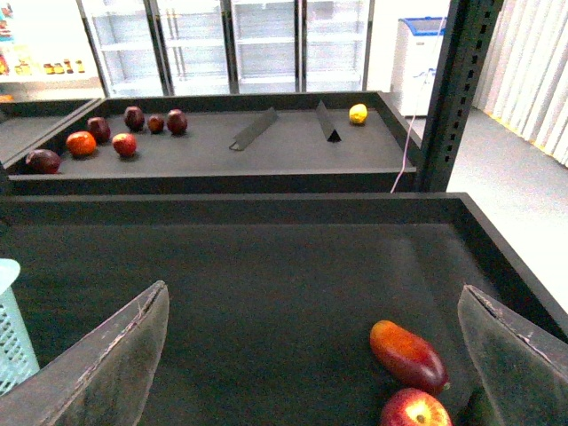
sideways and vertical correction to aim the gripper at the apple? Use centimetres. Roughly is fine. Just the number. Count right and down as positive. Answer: (+14, +32)
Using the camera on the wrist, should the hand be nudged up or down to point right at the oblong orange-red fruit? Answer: down
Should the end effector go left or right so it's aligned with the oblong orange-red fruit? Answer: right
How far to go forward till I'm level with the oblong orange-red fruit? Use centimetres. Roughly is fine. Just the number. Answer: 24
